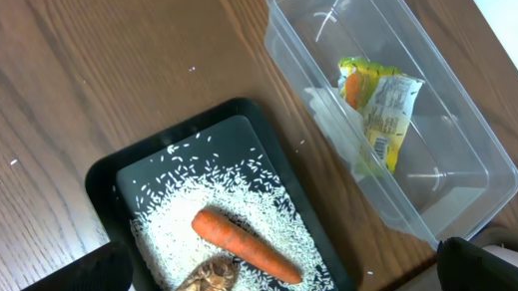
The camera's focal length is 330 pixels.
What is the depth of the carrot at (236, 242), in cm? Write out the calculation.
True span ≈ 13.4 cm
Opposite edges: (195, 215), (297, 283)
Span in pixels = sqrt((297 - 195)^2 + (283 - 215)^2) = 123 px
Distance from the camera = focal length * true span / span in pixels = 330 * 13.4 / 123 = 36.0 cm
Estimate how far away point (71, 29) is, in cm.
36.1
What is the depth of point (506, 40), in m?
0.484
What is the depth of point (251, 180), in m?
0.374
